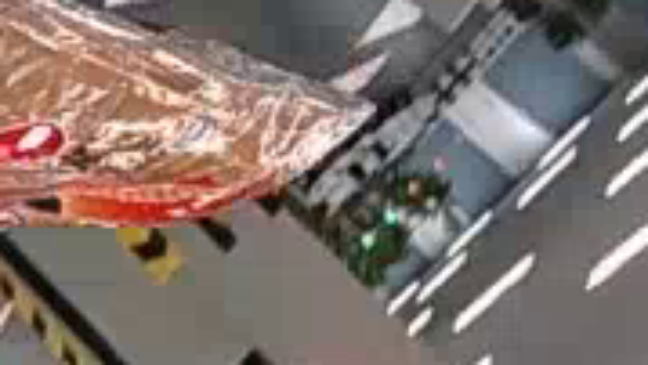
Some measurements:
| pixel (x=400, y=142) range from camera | 11606 mm |
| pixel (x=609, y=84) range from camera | 14951 mm |
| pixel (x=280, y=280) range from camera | 3035 mm |
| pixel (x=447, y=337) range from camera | 9232 mm |
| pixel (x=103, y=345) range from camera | 1808 mm |
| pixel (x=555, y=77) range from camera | 15299 mm |
